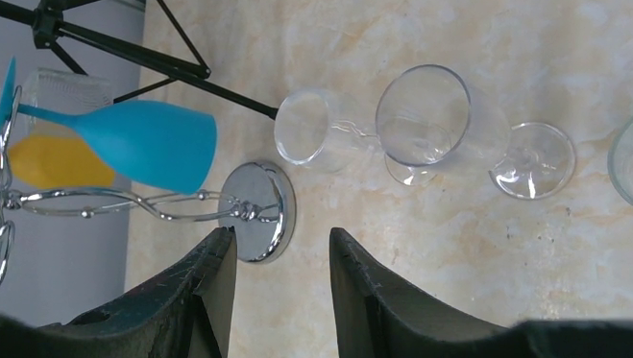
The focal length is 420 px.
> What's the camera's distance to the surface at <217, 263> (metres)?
About 0.103 metres.
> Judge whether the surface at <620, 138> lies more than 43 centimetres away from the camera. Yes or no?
no
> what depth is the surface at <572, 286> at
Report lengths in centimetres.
The surface at <572, 286> sits about 34.8 centimetres away.
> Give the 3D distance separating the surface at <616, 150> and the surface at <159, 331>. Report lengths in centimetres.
Roughly 26.7 centimetres in a straight line.
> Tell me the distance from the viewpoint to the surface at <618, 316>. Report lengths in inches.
The surface at <618, 316> sits about 12.9 inches away.
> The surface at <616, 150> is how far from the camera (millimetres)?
The depth is 242 millimetres.
